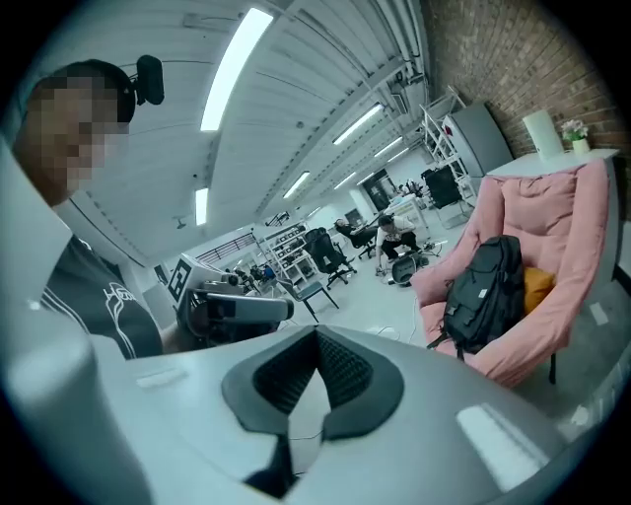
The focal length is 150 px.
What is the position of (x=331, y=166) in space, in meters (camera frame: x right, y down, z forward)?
(0.480, -2.650, 4.158)

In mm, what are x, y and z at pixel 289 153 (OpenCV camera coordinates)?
(-581, -2178, 2878)

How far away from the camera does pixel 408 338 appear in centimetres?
99.0

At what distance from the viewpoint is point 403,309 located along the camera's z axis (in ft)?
4.37

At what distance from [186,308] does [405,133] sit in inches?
232.84

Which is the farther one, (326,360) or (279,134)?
(279,134)

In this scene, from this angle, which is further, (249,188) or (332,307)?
(249,188)

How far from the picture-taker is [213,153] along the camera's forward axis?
5.354ft

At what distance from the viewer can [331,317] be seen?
6.330ft

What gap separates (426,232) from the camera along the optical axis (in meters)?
2.36

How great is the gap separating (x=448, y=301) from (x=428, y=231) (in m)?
2.58

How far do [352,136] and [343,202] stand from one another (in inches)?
75.72

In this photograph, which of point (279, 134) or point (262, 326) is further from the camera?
point (279, 134)

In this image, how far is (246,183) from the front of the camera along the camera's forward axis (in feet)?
9.84

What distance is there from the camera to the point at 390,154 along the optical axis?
13.124 ft

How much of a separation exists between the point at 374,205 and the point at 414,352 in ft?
16.37

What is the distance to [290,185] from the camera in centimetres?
393.3
